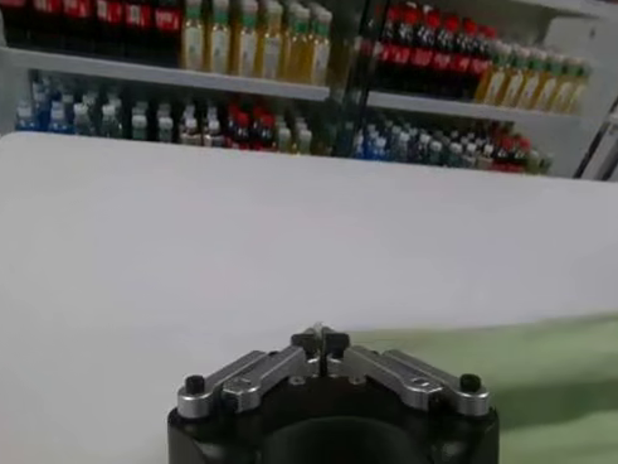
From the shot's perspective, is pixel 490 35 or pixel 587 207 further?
pixel 490 35

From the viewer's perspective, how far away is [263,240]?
1.325 feet

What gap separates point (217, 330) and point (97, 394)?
88 mm

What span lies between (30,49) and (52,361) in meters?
1.07

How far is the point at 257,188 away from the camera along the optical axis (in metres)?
0.48

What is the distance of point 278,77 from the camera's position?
1220 millimetres

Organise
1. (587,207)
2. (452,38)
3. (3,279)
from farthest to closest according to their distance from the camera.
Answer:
(452,38)
(587,207)
(3,279)

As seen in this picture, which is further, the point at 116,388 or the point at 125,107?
the point at 125,107

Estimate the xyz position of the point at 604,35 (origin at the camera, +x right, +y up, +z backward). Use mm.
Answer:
(1048, 693, -1484)

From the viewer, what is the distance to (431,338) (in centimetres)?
34.1

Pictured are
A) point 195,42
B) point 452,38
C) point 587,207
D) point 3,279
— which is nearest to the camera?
point 3,279

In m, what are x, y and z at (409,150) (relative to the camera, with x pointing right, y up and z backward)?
(0.352, 0.285, -1.460)

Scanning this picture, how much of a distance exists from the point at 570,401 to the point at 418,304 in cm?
13.1

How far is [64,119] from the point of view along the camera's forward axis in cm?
111.5

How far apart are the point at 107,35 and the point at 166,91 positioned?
0.31 metres

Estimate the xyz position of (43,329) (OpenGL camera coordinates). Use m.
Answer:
(-0.179, -0.066, -0.269)

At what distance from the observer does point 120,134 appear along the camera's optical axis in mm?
1167

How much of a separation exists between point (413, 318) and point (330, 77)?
1.04 m

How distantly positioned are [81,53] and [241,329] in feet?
3.45

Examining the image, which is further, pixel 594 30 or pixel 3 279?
pixel 594 30

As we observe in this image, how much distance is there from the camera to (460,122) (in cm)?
170.1

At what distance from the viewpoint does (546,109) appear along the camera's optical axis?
4.975 feet

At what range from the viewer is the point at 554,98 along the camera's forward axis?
1502 millimetres
